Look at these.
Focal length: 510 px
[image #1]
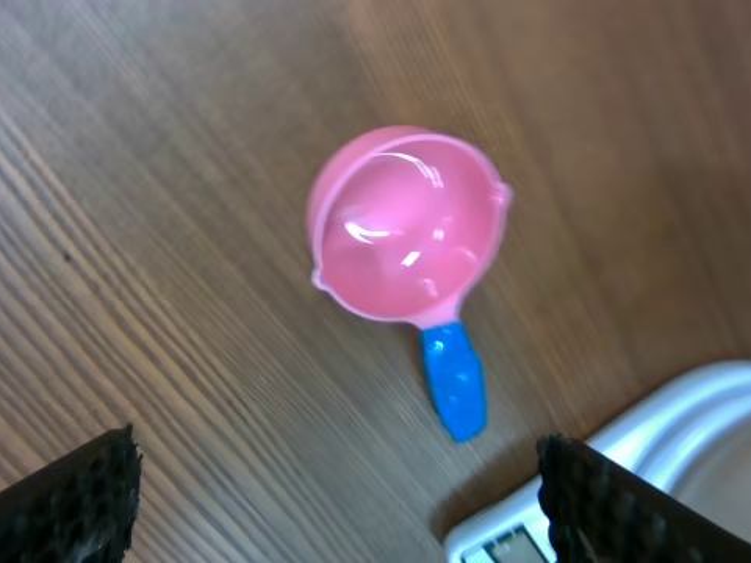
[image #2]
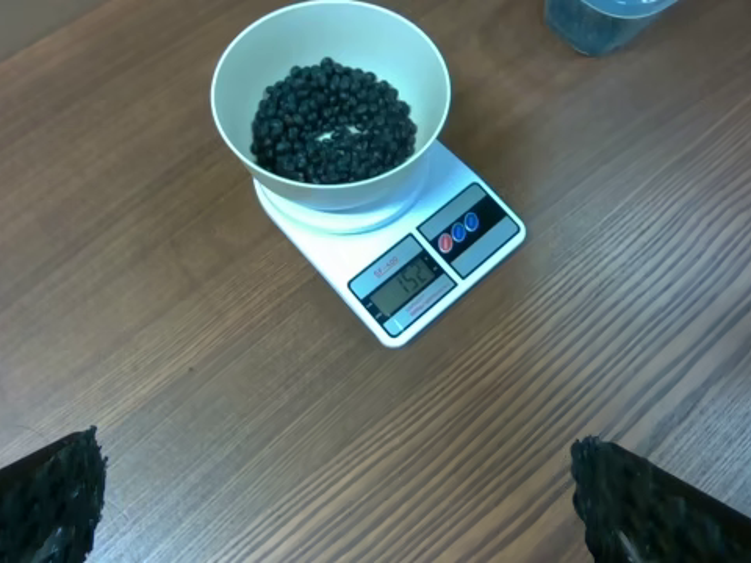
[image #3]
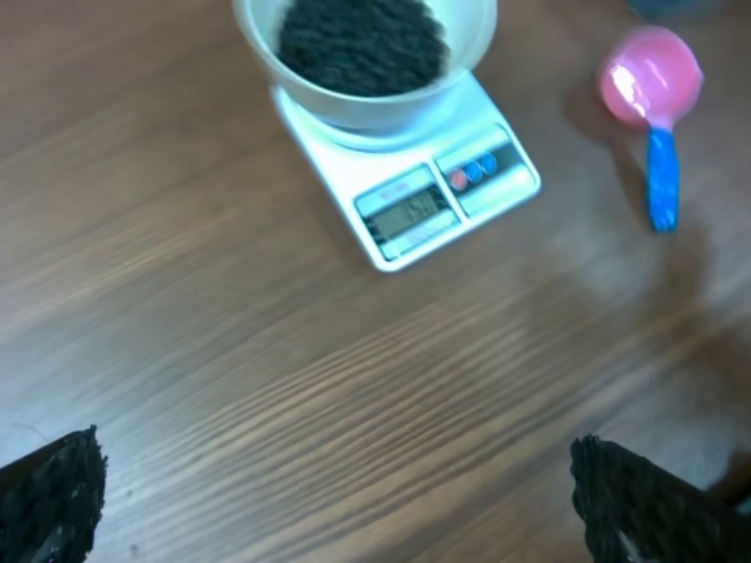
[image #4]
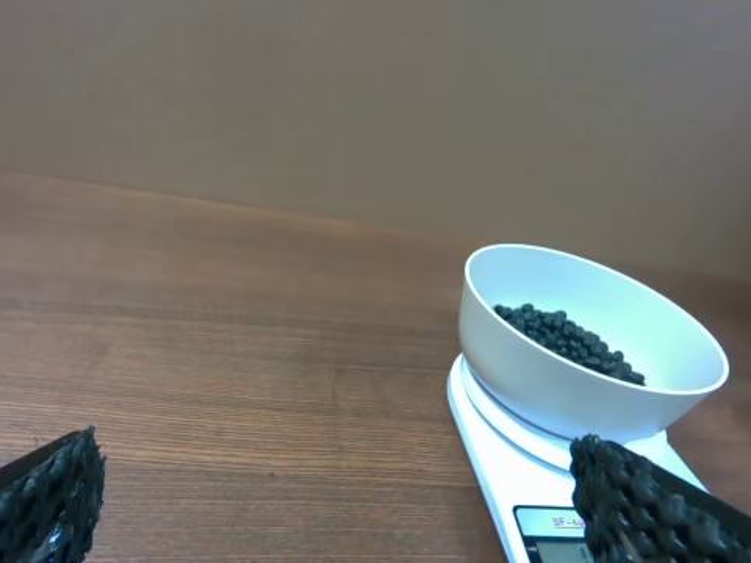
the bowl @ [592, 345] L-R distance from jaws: right: 179 mm
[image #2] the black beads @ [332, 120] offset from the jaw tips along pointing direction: 349 mm
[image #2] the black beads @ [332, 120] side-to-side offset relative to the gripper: left: 15 mm
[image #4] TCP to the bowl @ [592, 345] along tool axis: 246 mm
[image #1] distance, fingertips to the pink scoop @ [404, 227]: 135 mm
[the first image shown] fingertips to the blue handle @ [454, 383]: 141 mm
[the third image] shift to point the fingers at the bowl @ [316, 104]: left: 22 mm / up: 31 mm
